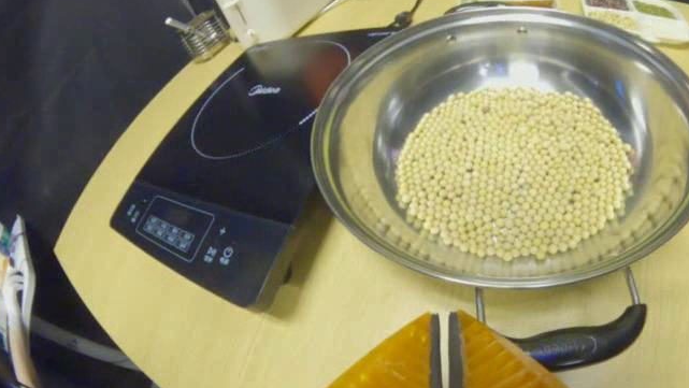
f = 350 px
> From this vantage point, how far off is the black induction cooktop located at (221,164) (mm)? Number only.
306
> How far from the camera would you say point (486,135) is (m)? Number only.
0.253
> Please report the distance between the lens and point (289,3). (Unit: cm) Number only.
50.8
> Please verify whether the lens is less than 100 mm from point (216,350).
Nope
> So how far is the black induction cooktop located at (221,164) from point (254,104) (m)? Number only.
0.089
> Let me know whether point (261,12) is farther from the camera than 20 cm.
Yep
